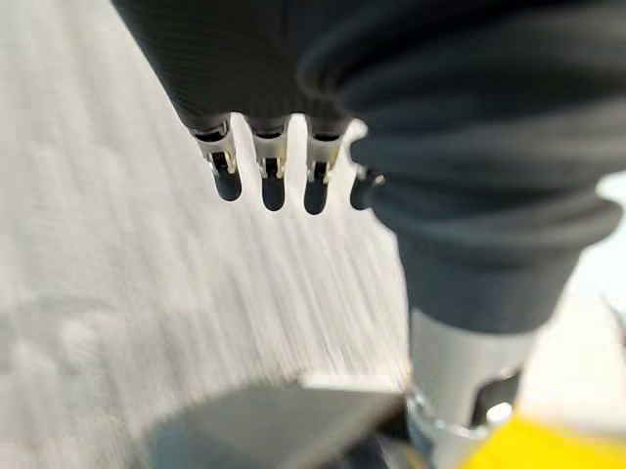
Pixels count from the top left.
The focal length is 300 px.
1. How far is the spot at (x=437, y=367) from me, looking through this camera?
Estimated at 4.3 inches.
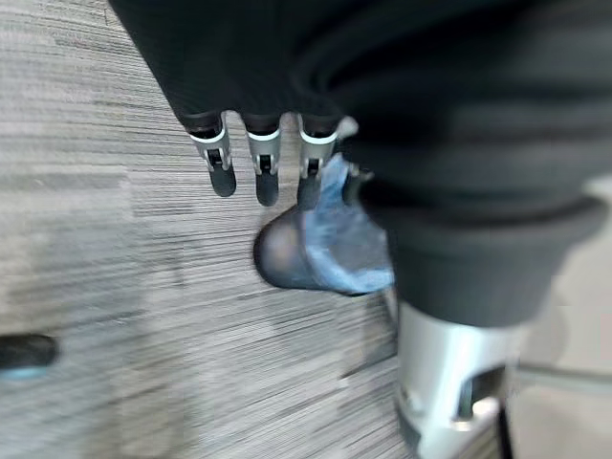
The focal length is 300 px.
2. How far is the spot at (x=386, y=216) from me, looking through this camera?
Estimated at 2.4 inches.
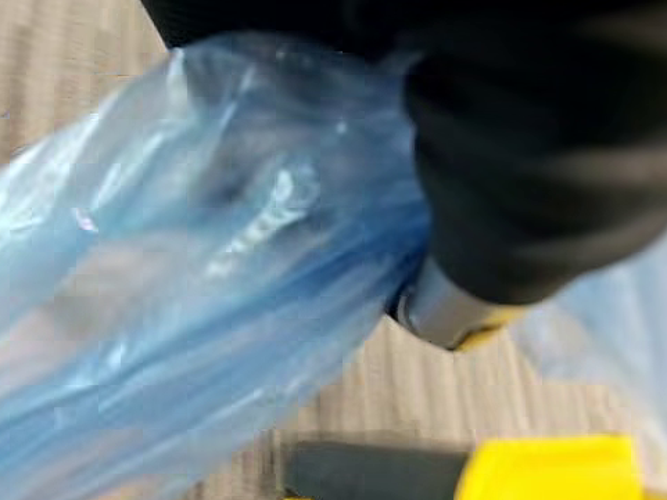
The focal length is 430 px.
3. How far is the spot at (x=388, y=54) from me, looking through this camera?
Estimated at 3.3 inches.
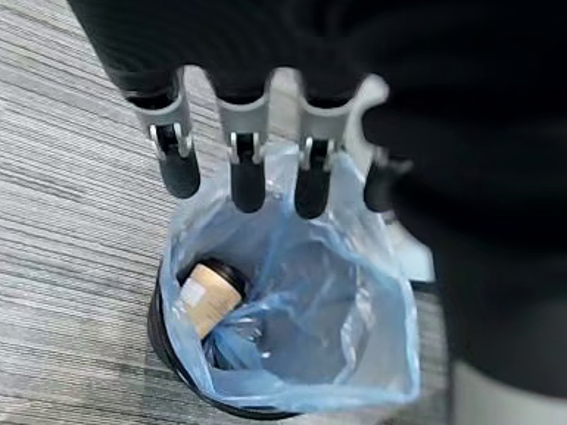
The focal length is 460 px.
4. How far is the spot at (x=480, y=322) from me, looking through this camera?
Estimated at 2.3 inches.
